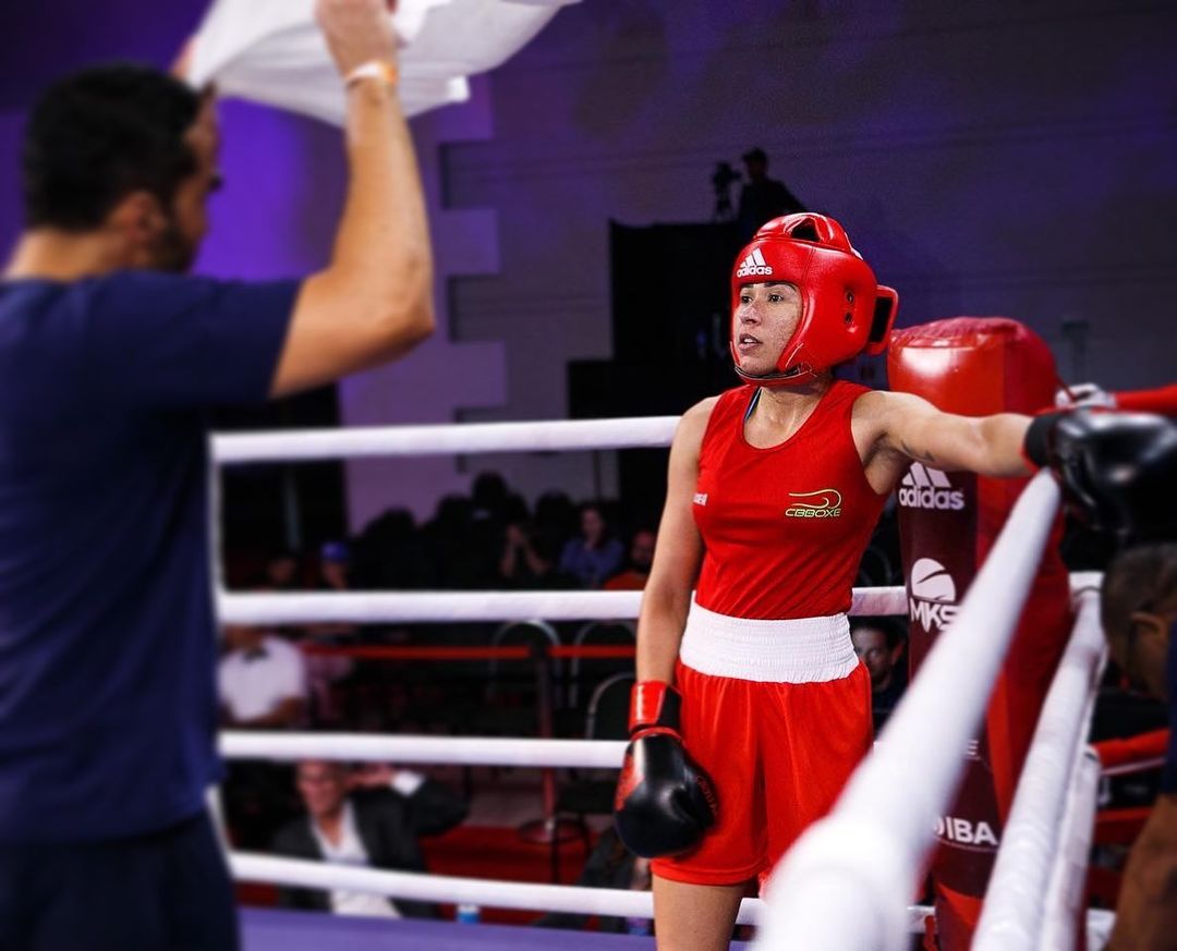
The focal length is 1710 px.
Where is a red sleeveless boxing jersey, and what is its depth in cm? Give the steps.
Position in the image: (781, 512)
Edge pixels: (765, 618), (836, 382)
Size in the image = √((836 − 765)² + (618 − 382)²) = 246 px
Actual size ≈ 40.0 cm
Distance = focal length × actual size ÷ size in the image = 1710 × 40.0 ÷ 246 = 278.0 cm
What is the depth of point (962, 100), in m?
2.80
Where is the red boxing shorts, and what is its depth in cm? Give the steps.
Position in the image: (766, 734)
Edge pixels: (733, 882), (792, 622)
Size in the image = √((792 − 733)² + (882 − 622)²) = 267 px
Actual size ≈ 44.0 cm
Distance = focal length × actual size ÷ size in the image = 1710 × 44.0 ÷ 267 = 281.8 cm
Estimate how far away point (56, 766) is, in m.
2.01
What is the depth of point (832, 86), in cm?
279.3
